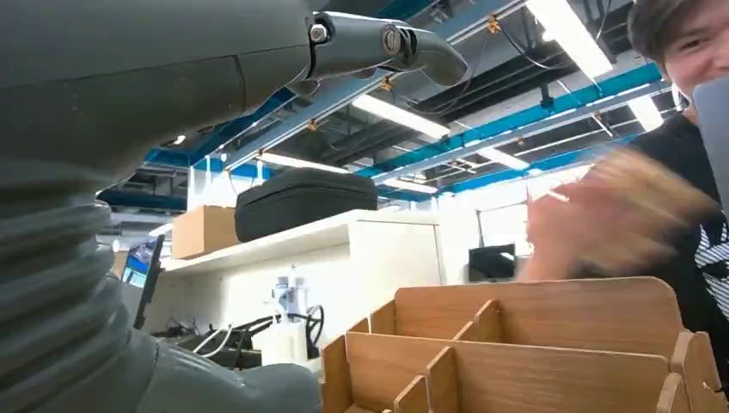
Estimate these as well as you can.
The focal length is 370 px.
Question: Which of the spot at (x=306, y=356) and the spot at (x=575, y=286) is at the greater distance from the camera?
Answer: spot at (x=306, y=356)

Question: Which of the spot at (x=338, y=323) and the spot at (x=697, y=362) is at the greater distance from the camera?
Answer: spot at (x=338, y=323)

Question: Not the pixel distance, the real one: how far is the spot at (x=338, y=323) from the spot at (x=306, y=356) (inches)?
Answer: 5.9

